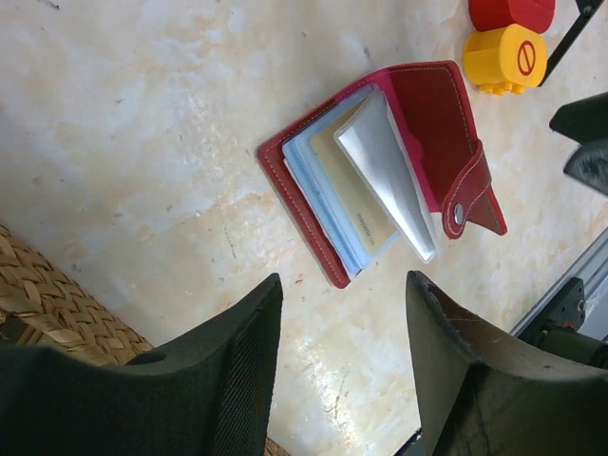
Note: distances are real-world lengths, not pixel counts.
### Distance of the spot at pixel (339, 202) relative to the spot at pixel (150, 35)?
It comes to 4.9in.

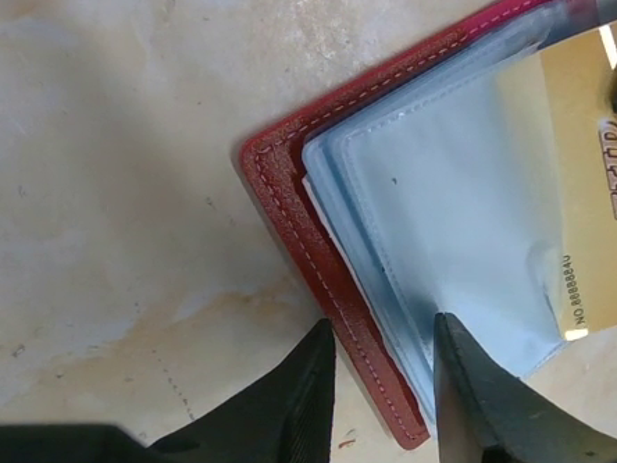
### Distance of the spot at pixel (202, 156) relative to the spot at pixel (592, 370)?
It comes to 6.1in.

